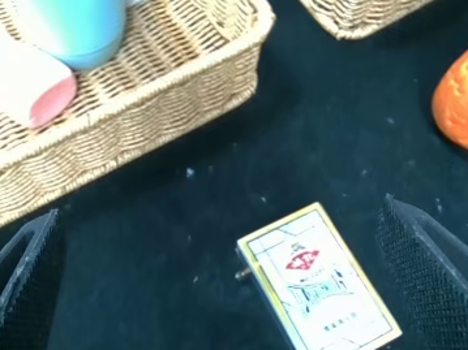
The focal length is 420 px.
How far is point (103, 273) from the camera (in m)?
0.284
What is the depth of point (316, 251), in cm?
26.8
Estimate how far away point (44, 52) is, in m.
0.306
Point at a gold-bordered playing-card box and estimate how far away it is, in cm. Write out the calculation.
Position in the image: (335, 319)
Edge pixels: (275, 311), (359, 267)
Span in the image = sqrt((359 - 275)^2 + (311 - 267)^2) = 95 px
Actual span ≈ 6.1 cm
Depth = focal length * actual span / span in the image = 420 * 6.1 / 95 = 27.0 cm
